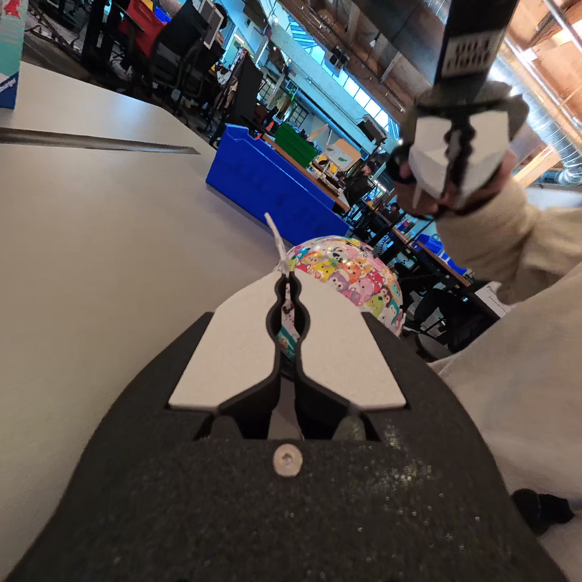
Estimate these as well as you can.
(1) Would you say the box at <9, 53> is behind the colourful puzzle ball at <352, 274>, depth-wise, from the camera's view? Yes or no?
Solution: Yes.
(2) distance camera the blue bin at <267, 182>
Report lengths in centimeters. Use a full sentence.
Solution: Looking through the camera, the blue bin at <267, 182> is about 44.4 cm away.
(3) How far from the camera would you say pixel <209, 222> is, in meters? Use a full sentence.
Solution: The z-distance from the camera to pixel <209, 222> is 0.353 m.
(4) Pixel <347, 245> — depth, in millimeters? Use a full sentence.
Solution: The distance between the lens and pixel <347, 245> is 197 mm.
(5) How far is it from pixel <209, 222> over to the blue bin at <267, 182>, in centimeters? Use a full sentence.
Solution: The direct distance between pixel <209, 222> and the blue bin at <267, 182> works out to 15.3 cm.
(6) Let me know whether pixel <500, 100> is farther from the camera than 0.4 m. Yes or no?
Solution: No.
